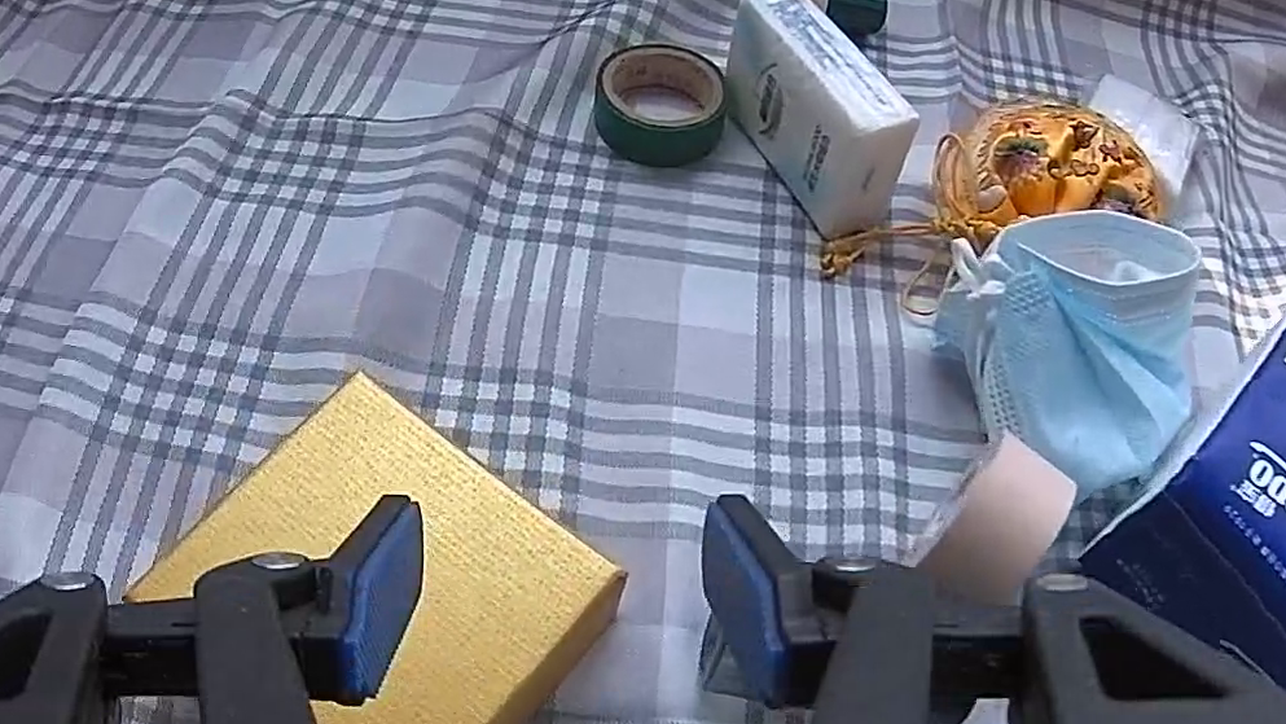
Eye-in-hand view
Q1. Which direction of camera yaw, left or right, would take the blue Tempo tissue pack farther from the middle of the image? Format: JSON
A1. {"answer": "left"}

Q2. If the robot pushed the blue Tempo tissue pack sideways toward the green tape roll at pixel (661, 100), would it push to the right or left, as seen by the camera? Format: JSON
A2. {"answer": "left"}

